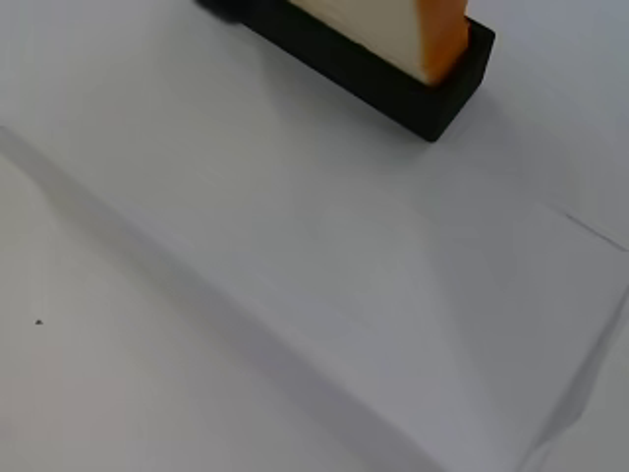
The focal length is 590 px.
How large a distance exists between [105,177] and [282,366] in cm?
9.5

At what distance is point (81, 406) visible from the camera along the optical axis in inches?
7.34

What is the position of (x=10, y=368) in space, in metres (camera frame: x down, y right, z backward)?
(0.042, -0.098, -0.192)

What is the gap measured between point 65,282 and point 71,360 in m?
0.03

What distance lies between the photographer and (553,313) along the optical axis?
0.20 meters

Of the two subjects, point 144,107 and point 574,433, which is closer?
point 574,433

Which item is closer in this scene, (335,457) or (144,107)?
(335,457)

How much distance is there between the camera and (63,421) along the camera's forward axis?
185 millimetres

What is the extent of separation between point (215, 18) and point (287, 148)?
0.07 meters

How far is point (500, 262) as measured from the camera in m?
0.20

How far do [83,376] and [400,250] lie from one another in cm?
11.1

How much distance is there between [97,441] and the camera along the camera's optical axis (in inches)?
7.15

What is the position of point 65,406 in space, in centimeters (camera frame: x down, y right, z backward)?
(5.3, -7.8, -18.7)

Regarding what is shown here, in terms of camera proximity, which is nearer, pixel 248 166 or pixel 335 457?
pixel 335 457

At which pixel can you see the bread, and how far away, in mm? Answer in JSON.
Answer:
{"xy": [394, 24], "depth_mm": 190}

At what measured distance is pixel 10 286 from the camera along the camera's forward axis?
0.20 m

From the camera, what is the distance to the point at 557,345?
7.53 inches

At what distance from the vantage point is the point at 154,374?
0.19m
